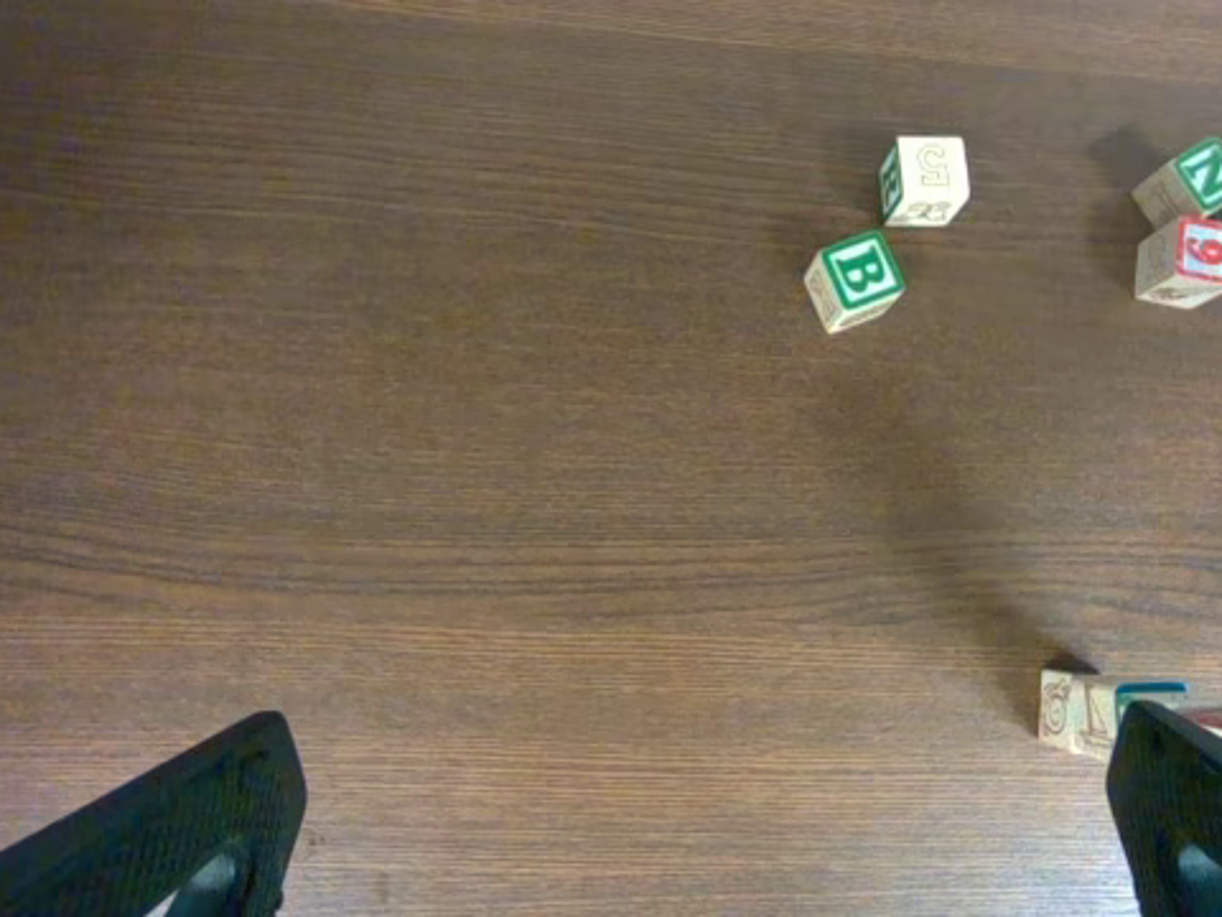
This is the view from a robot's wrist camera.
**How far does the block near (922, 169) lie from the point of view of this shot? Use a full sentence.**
The block near (922, 169) lies at roughly 36.3 centimeters from the camera.

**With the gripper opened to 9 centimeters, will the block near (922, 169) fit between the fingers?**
Yes.

